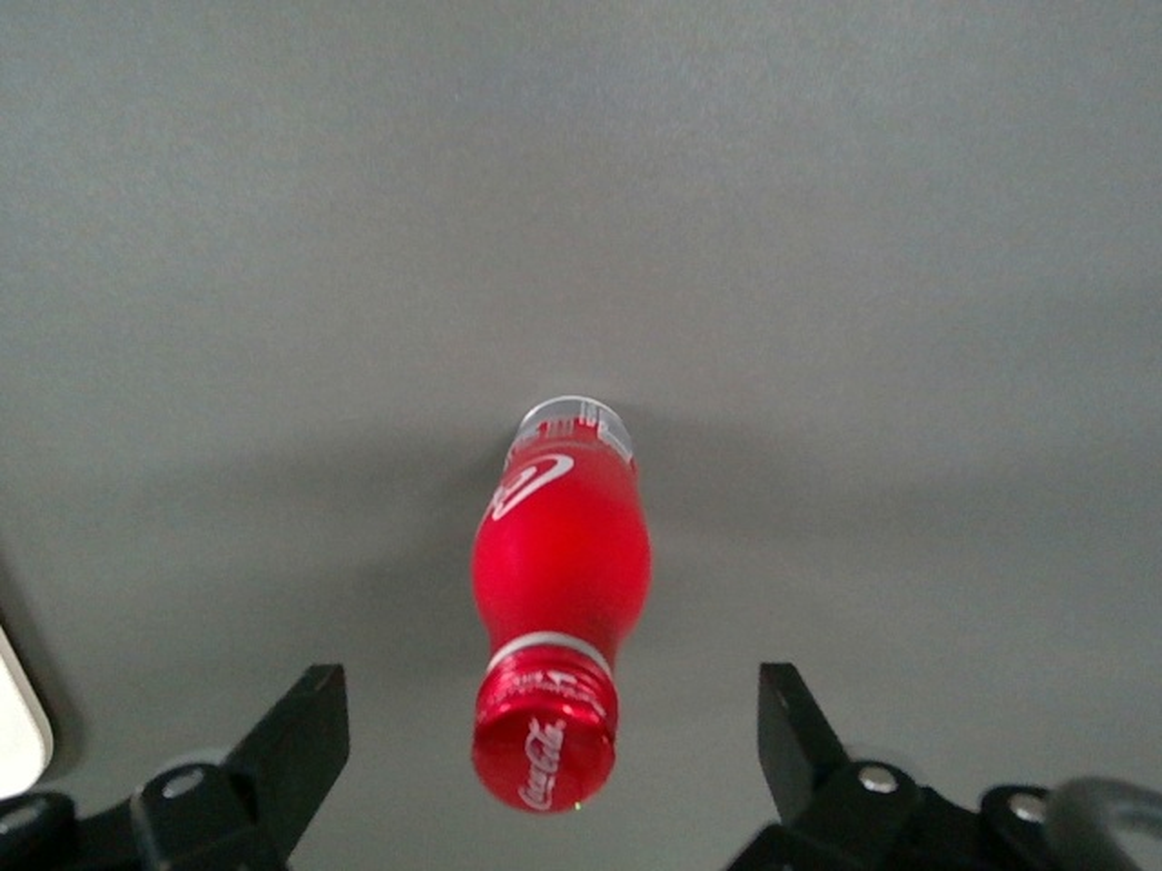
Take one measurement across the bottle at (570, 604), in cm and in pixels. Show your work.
True size ≈ 4.1 cm
Edges: (476, 604), (643, 604)
Apparent size = 643 - 476 = 167 px
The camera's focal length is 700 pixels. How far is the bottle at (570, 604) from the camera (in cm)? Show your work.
Depth = focal length × true size / apparent size = 700 × 4.1 / 167 = 17.2 cm
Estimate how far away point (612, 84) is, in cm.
26.0
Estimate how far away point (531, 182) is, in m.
0.270
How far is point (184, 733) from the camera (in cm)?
33.6
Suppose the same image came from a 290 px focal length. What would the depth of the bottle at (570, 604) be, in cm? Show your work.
Depth = focal length × true size / apparent size = 290 × 4.1 / 167 = 7.1 cm
